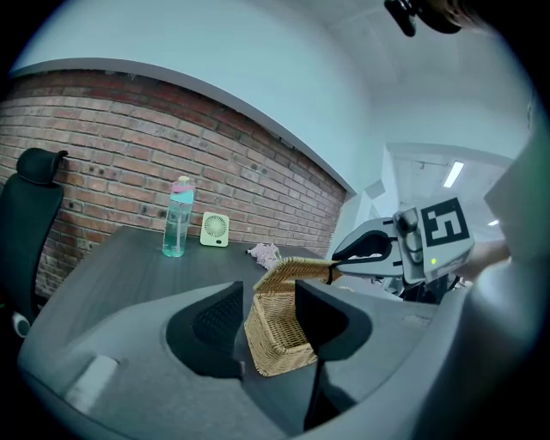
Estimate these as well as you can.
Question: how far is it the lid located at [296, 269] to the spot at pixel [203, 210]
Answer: Approx. 0.581 m

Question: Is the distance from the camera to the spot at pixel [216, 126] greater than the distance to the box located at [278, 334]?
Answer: Yes

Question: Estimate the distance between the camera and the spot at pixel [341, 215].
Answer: Approx. 1.368 m

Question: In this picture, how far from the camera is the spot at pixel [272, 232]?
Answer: Approx. 0.894 m

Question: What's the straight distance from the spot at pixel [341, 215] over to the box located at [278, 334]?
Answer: Approx. 1.399 m

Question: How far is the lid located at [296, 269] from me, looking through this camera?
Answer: Approx. 0.186 m

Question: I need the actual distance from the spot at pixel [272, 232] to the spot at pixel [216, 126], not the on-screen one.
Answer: Approx. 0.715 m

